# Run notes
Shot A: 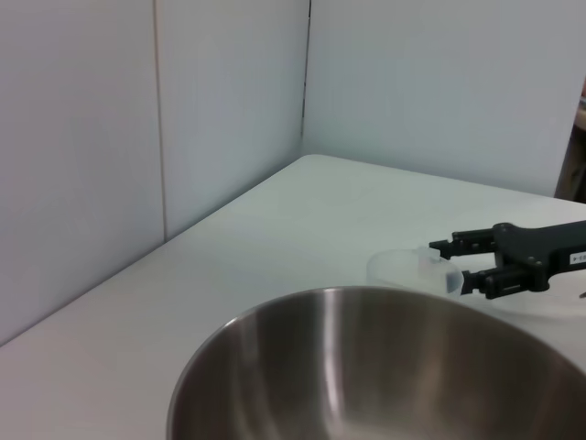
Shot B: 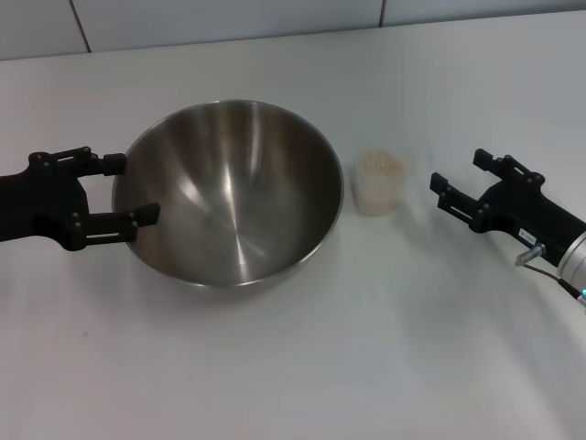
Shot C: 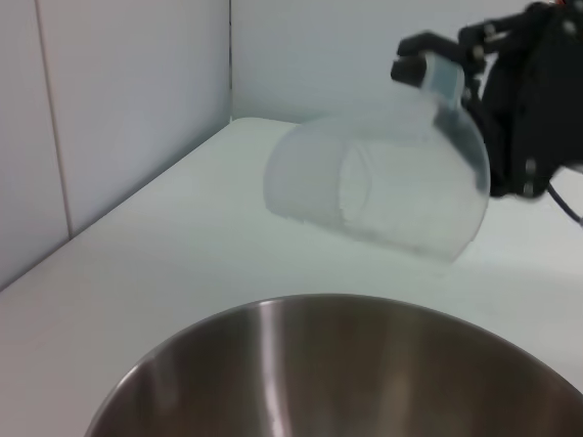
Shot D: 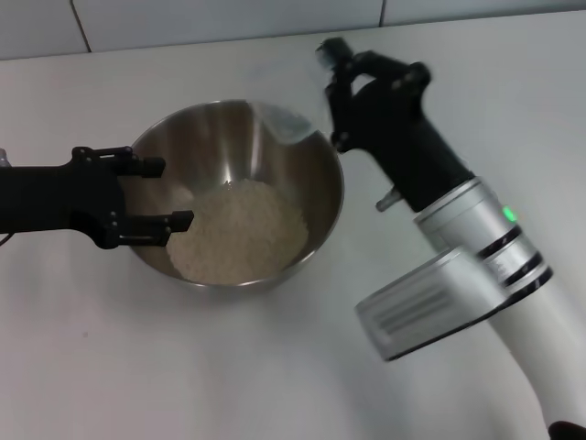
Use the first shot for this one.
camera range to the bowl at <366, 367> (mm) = 371
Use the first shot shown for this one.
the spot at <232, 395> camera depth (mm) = 321
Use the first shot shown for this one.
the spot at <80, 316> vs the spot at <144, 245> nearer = spot at <80, 316>
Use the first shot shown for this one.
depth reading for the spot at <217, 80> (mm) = 643
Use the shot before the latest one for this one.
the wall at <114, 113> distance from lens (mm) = 599
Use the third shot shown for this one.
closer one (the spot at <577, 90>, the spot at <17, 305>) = spot at <577, 90>
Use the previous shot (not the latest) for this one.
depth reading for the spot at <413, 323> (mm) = 339
